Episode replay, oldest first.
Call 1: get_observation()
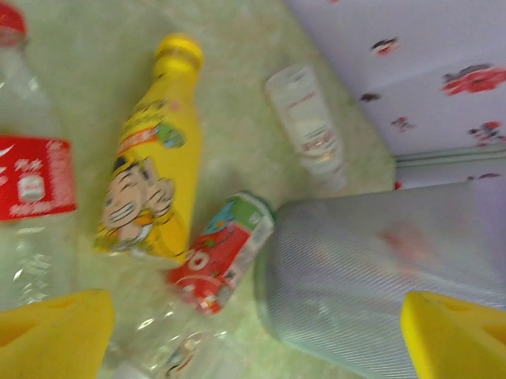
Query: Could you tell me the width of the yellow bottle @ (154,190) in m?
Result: 0.061 meters
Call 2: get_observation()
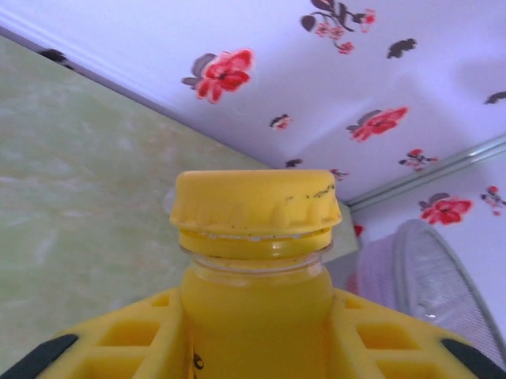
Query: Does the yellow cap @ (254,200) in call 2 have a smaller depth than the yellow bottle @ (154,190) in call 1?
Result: yes
